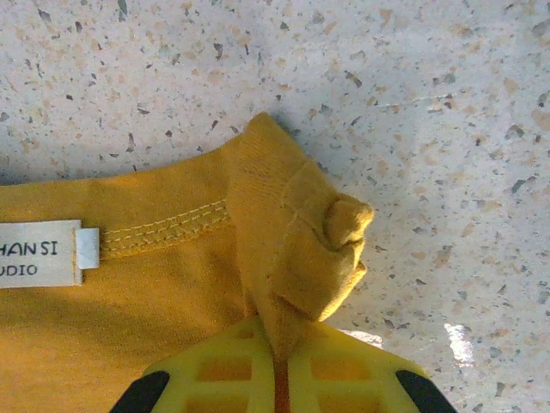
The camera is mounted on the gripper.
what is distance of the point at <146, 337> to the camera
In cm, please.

10.3 cm

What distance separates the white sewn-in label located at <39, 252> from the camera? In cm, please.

10.1 cm

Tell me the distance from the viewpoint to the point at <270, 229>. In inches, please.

3.1 in

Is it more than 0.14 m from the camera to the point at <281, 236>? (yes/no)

no

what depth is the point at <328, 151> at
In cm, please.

8.6 cm

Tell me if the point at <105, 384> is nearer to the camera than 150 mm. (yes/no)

yes

